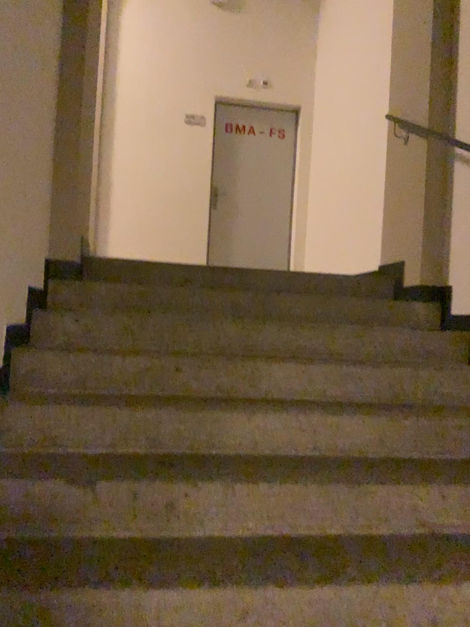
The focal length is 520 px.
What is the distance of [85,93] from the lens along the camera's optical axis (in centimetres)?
278

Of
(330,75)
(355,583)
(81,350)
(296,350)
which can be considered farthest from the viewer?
(330,75)

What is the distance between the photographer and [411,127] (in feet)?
10.4

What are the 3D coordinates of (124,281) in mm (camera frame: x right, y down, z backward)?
(-593, -136, -2844)

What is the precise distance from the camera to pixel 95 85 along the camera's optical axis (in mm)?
2910

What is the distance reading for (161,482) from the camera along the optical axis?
1.58 meters

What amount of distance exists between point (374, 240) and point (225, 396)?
246 centimetres

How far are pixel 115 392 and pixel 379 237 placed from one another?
2.36 metres

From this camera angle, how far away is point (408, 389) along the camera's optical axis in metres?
2.33

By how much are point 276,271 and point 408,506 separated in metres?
1.89

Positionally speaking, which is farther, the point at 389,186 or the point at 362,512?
the point at 389,186

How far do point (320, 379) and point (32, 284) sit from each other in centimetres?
129

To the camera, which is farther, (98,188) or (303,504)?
(98,188)

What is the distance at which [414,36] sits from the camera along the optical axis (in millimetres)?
3230

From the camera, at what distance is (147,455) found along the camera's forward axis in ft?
5.73

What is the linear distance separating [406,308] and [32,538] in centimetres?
219

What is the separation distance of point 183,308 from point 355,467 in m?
1.28

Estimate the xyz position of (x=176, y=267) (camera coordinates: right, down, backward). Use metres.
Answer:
(-0.33, -0.22, -2.96)

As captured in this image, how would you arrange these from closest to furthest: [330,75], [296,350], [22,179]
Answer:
1. [22,179]
2. [296,350]
3. [330,75]

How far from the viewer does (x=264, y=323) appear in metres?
2.66

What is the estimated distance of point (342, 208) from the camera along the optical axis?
178 inches

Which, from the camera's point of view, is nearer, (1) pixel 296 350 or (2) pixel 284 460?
(2) pixel 284 460

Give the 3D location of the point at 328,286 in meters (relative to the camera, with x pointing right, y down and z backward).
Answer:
(0.57, -0.12, -3.15)
